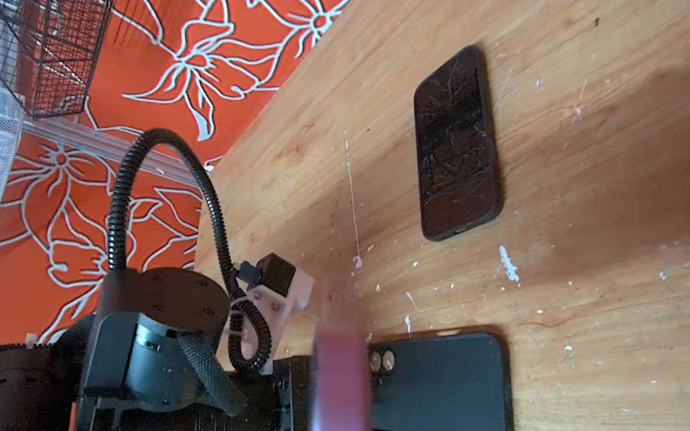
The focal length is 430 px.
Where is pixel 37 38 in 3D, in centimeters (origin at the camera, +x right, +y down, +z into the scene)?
(-46.9, -25.1, 66.9)

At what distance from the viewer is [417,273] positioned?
375mm

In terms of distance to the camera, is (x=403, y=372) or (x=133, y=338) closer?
(x=133, y=338)

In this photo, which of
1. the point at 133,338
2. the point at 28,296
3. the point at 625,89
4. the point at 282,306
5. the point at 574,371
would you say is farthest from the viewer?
the point at 28,296

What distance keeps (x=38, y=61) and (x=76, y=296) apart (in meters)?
0.390

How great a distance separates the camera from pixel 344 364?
6.4 cm

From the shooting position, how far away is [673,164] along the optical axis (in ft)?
0.783

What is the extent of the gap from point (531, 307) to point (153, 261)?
832 mm

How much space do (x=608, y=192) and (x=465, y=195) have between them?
0.330ft

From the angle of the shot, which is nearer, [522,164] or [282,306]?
[522,164]

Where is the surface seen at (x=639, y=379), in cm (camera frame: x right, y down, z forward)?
(15.2, 8.0, 22.3)

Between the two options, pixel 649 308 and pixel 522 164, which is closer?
pixel 649 308

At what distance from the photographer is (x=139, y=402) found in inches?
9.33

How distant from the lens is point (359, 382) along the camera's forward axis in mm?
63

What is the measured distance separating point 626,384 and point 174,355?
24.1 cm

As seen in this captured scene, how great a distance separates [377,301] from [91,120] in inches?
30.27

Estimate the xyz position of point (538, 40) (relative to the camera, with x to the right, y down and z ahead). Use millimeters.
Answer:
(145, -122, 337)

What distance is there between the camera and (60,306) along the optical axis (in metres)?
0.789

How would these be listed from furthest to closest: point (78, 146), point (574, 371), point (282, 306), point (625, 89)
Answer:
point (78, 146) → point (282, 306) → point (625, 89) → point (574, 371)

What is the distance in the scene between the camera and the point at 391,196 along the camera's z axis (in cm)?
43.1

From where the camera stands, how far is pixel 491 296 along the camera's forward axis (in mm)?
309

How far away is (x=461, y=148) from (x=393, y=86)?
5.81 inches

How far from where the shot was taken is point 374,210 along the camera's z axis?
44.9 cm
